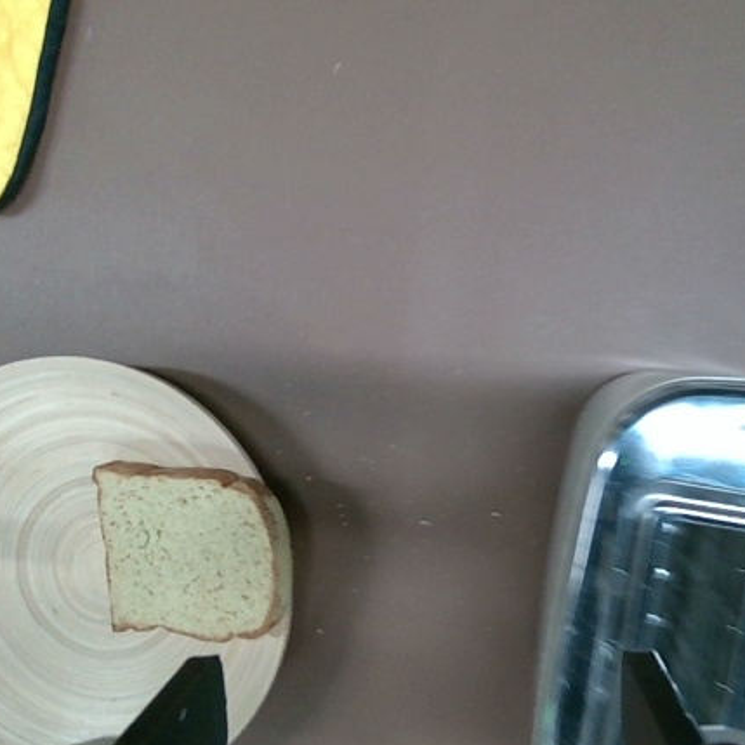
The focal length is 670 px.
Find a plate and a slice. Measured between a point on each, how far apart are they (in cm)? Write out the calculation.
Plate: pixel (21, 672), depth ~ 48.1 cm
Slice: pixel (195, 537), depth ~ 45.3 cm
Gap across the image ~ 17.2 cm
Depth gap = 48.1 - 45.3 = 2.8 cm
Straight-line distance = sqrt(gap across the image**2 + depth gap**2) = sqrt(17.2**2 + 2.8**2) = 17.4 cm
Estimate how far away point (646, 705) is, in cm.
12.5
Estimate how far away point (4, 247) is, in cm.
47.9
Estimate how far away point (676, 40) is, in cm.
41.4
